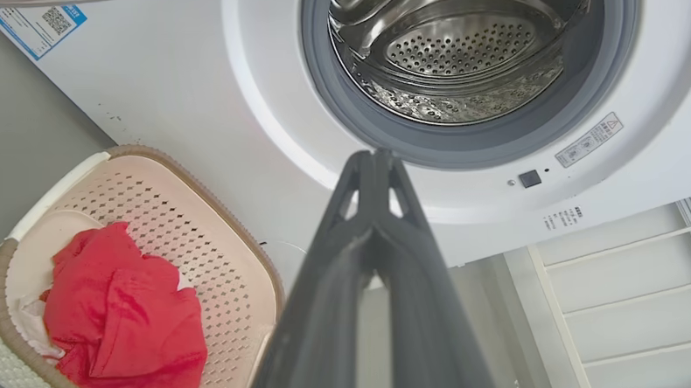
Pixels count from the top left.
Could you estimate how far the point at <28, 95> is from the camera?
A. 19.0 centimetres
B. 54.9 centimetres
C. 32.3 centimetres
B. 54.9 centimetres
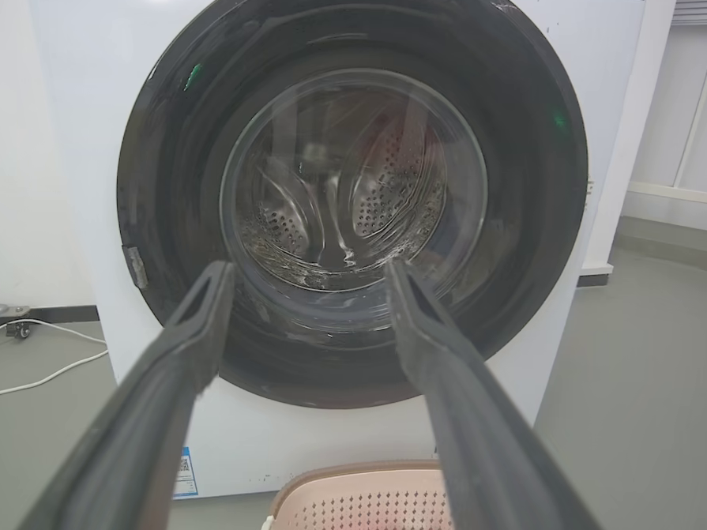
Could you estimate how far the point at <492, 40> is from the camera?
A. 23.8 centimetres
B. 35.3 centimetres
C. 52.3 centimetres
B. 35.3 centimetres
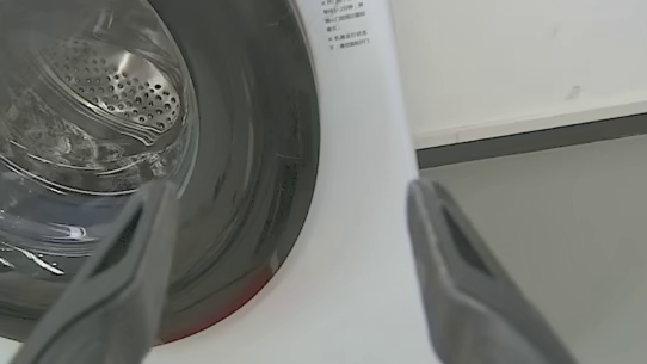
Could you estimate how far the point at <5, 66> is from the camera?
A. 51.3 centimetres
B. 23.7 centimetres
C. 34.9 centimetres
A. 51.3 centimetres
